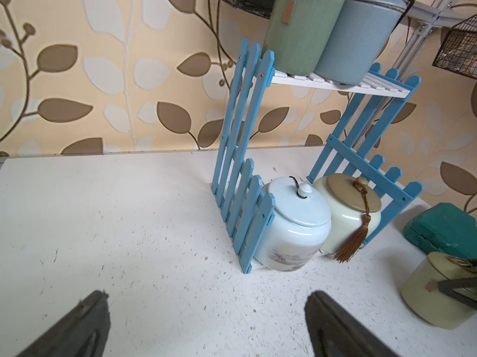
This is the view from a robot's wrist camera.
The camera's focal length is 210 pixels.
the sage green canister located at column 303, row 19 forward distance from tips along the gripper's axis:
8.9 in
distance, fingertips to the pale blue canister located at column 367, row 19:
13.5 in
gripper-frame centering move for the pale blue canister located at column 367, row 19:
right 7.6 in, then up 5.6 in
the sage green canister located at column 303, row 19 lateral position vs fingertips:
right 4.2 in
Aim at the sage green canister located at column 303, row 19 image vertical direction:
up
